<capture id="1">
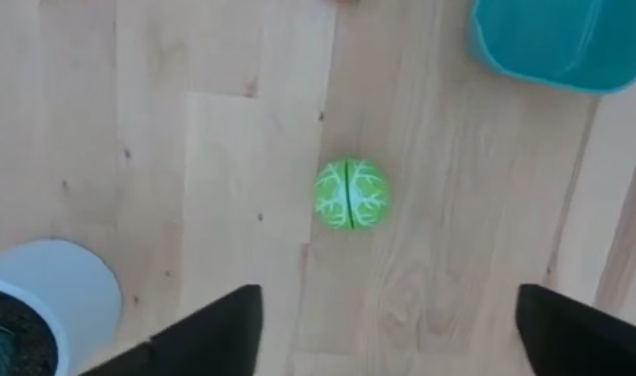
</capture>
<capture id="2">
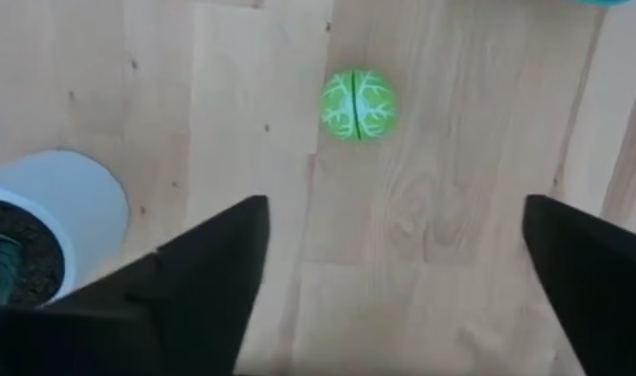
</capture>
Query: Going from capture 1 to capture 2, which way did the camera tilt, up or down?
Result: down
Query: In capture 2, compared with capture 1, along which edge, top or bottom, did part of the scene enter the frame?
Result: bottom
